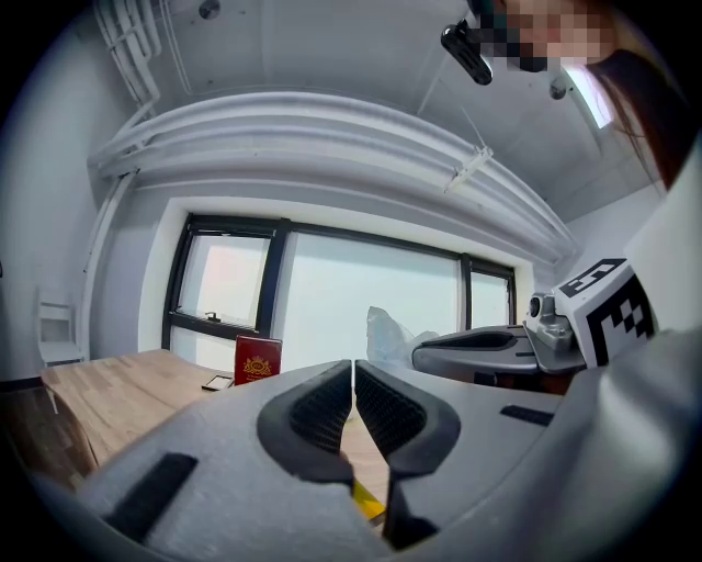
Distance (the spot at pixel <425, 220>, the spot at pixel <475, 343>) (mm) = 1173
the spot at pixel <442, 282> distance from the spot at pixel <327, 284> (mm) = 1038
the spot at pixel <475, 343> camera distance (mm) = 128
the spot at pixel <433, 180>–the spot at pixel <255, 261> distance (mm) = 1402
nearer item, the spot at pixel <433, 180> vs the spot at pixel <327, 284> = spot at pixel <433, 180>
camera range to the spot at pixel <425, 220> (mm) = 1105
